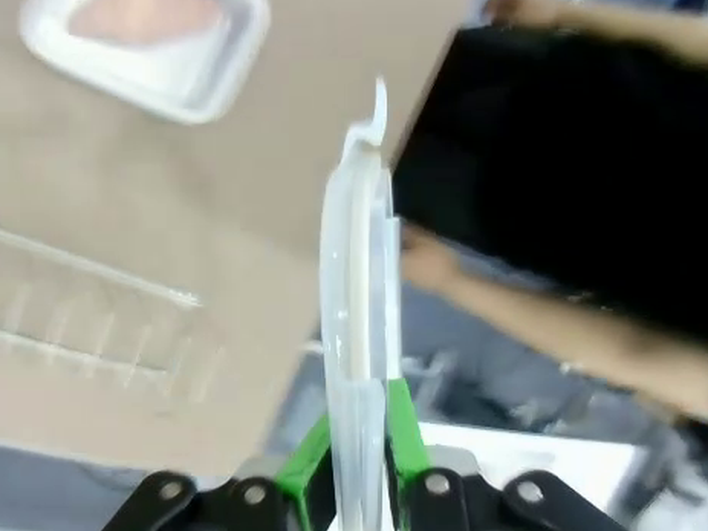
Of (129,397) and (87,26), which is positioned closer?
(87,26)

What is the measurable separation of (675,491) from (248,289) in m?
2.748

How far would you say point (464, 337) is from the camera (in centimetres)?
223.0

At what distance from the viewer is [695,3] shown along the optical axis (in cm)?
205.8

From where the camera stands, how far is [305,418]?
1829 millimetres

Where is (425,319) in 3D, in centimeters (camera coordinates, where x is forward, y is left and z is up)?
(207.4, -27.0, -20.0)

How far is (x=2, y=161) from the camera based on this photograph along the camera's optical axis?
0.417 meters

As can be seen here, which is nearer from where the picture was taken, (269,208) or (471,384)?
(269,208)

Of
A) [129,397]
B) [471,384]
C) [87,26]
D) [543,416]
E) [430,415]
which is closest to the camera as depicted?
[87,26]

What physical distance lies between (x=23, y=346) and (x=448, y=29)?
597 mm

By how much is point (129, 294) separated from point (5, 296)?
0.126 meters

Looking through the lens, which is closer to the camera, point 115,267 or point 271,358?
point 115,267

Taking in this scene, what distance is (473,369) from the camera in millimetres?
2327

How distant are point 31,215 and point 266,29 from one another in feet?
0.944

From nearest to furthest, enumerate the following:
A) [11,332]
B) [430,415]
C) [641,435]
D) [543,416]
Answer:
[11,332] → [430,415] → [543,416] → [641,435]

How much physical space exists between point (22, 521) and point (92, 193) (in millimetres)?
1454

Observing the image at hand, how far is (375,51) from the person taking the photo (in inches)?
23.53

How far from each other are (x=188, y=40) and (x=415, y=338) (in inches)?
67.27

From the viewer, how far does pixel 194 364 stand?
1.927ft

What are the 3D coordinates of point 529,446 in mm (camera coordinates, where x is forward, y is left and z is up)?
(1090, -370, -377)

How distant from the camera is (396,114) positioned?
641 mm

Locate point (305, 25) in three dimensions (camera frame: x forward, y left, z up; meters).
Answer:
(0.543, 0.051, 0.250)

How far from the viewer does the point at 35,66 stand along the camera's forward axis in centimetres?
41.1
